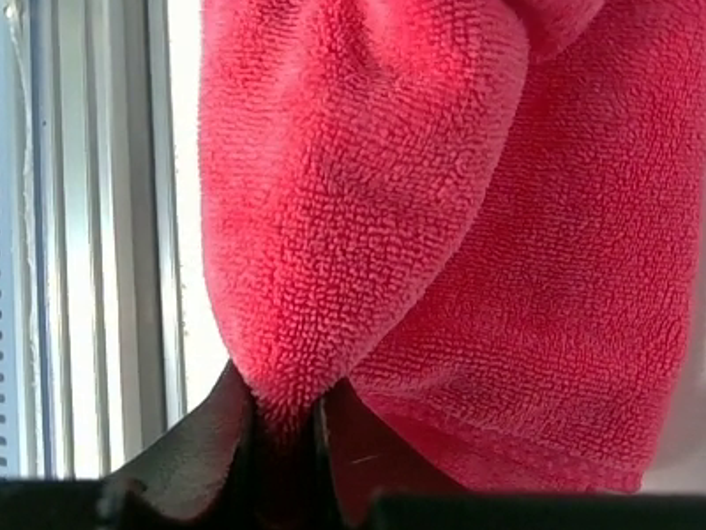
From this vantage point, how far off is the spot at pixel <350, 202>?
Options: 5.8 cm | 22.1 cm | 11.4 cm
11.4 cm
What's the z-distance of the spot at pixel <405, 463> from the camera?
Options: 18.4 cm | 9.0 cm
9.0 cm
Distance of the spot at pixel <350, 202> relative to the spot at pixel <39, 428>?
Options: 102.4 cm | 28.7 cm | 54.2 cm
28.7 cm
